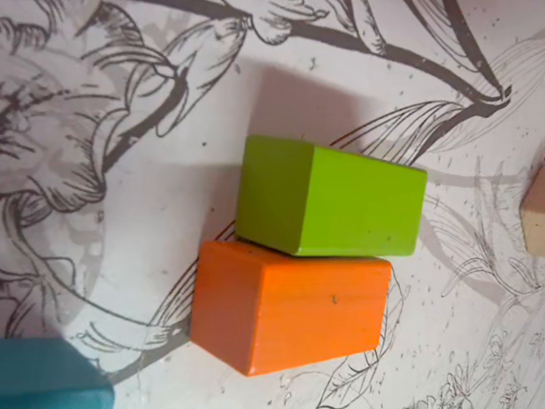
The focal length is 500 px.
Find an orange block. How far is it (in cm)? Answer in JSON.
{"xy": [282, 311], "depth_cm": 13.7}
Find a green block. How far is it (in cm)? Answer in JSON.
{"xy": [326, 201], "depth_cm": 14.2}
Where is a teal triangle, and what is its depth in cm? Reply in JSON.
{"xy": [7, 404], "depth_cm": 9.0}
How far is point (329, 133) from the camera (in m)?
0.182
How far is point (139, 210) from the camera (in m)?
0.135
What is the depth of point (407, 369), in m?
0.252
